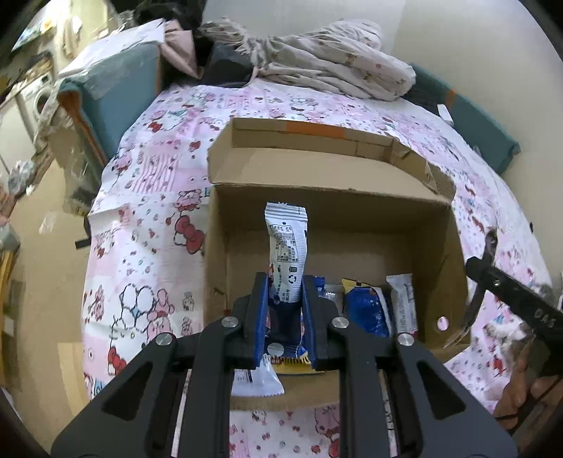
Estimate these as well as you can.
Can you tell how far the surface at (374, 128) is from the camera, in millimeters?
Close to 563 mm.

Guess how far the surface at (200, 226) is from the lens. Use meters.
0.297 m from the camera.

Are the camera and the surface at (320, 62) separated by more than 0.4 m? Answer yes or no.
Yes.

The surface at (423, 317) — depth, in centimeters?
I'd say 24.6 cm.

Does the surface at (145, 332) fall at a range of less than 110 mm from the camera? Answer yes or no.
No.

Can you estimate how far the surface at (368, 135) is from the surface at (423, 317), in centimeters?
Straight line: 30.9 cm.

